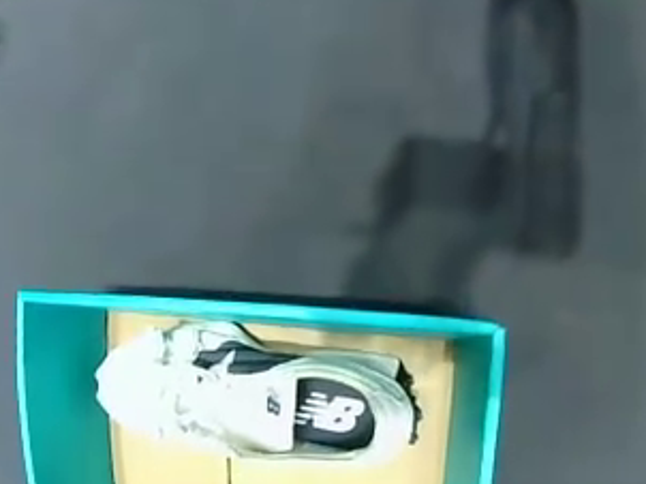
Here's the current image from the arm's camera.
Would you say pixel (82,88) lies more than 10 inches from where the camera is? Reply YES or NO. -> YES
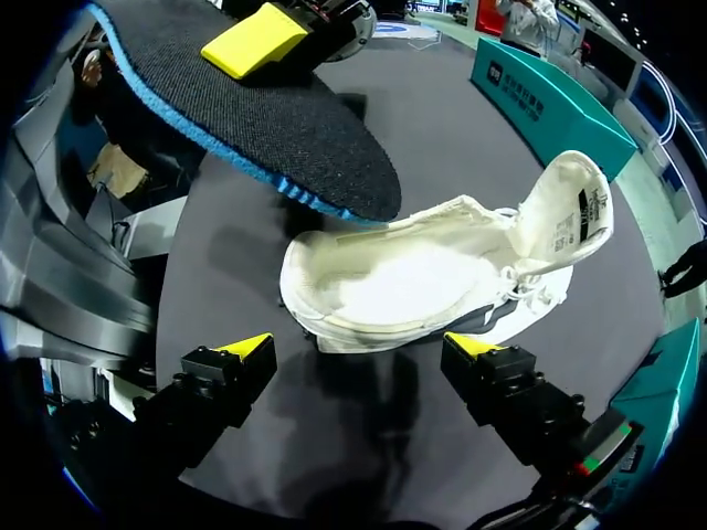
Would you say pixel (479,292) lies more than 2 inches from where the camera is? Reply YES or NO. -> YES
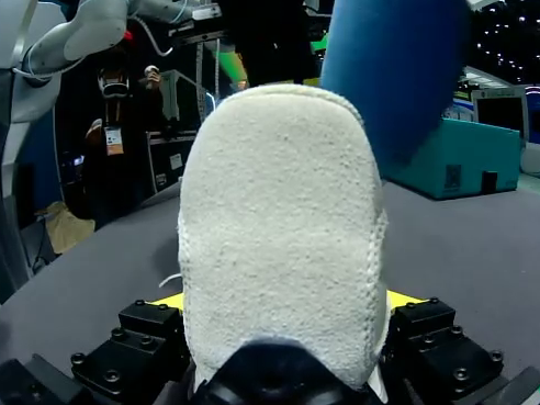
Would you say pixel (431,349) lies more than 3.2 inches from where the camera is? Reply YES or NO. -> NO
